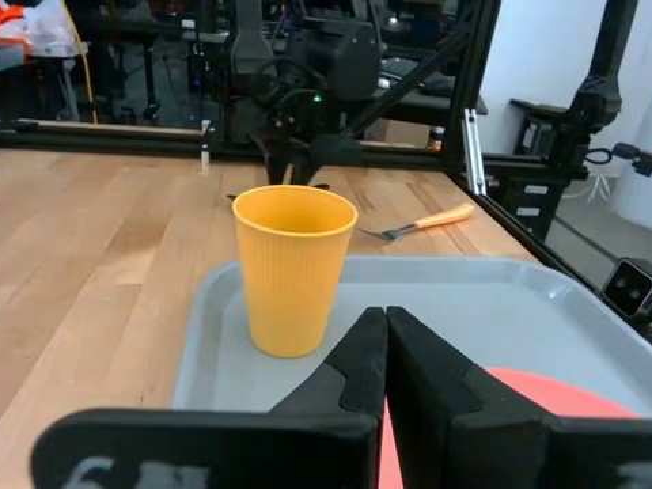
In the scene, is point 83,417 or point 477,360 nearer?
point 83,417

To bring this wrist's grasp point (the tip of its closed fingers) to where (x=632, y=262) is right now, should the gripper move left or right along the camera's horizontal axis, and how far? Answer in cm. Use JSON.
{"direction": "right", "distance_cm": 26.7}

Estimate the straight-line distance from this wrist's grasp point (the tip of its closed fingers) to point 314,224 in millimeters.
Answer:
220

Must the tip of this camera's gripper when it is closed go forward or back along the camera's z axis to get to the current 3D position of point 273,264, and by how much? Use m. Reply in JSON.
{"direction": "forward", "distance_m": 0.167}

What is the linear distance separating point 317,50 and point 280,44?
0.05 metres

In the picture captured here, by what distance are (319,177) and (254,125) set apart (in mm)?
213

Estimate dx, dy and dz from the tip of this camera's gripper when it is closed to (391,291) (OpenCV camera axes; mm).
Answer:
(48, 24, 301)

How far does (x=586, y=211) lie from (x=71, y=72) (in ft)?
11.09

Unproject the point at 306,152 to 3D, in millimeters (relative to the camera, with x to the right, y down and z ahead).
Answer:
(-22, -104, 502)

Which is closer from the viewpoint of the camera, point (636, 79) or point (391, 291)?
point (391, 291)

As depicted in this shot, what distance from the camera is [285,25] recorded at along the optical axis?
475 mm

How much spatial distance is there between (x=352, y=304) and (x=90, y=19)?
10.816 ft

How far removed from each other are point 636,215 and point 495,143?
108.7cm

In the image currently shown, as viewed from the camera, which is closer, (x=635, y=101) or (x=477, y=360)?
(x=477, y=360)

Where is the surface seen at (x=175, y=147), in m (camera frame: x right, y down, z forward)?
(-0.237, -0.154, 0.705)

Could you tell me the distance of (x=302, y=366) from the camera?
1.036 feet

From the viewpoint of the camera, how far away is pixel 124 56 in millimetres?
3086

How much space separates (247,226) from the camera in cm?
26.8

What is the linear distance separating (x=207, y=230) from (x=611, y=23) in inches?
27.54

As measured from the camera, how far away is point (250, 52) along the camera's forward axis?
1.503ft

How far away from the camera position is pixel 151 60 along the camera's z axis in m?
3.14

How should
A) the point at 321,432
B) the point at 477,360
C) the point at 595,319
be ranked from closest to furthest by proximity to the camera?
the point at 321,432 < the point at 477,360 < the point at 595,319

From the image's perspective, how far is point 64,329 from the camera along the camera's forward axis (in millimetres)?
326

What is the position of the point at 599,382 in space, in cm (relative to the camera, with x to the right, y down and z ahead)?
(21.1, 10.6, 32.6)

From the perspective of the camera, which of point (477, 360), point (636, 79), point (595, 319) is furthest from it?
point (636, 79)

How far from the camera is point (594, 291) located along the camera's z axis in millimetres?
432

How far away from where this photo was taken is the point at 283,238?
0.863 feet
